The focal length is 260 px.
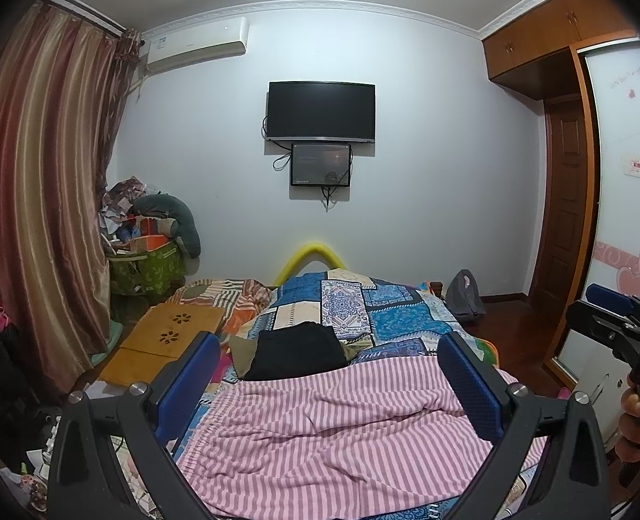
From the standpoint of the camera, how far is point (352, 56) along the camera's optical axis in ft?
4.907

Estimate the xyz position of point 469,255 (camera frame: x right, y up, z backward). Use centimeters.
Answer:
(127.1, 3.6, -197.1)

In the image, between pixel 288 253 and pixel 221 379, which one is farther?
pixel 288 253

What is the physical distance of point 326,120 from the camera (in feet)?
5.226

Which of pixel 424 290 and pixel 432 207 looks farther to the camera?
pixel 432 207

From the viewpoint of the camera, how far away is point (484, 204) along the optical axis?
183.8cm

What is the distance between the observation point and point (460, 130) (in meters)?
1.660

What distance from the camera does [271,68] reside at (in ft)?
4.967

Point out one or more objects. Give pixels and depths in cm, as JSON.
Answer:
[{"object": "printed patchwork cloth bedspread", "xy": [394, 317], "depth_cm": 89.1}, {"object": "pink striped pants", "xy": [339, 432], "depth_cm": 40.5}]

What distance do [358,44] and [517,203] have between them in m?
1.916

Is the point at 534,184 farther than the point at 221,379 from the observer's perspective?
Yes

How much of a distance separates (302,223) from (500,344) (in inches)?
67.34

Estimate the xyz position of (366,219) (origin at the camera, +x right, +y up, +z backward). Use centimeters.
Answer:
(33.9, 29.7, -186.4)

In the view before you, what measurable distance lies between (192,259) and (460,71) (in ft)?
8.819

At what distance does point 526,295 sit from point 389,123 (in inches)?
84.60

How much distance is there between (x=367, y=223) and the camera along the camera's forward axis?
6.150ft

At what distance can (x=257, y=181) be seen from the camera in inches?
69.34

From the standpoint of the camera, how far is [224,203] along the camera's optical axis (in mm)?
1790
